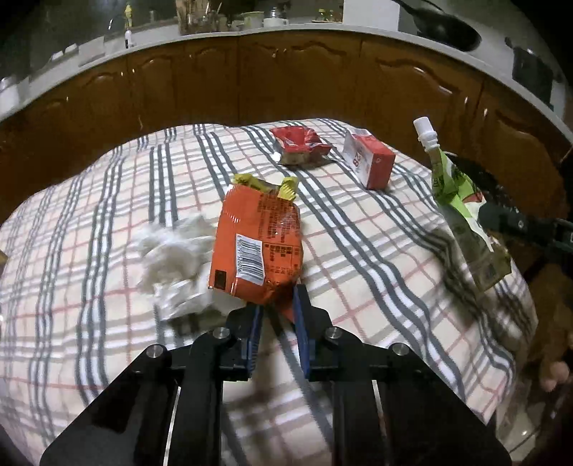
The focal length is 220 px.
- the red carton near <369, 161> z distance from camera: 22 centimetres
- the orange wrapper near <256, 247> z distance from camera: 11 centimetres
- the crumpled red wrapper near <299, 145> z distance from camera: 26 centimetres
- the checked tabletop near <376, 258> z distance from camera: 17 centimetres
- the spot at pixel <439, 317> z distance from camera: 13 centimetres
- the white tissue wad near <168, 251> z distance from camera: 12 centimetres
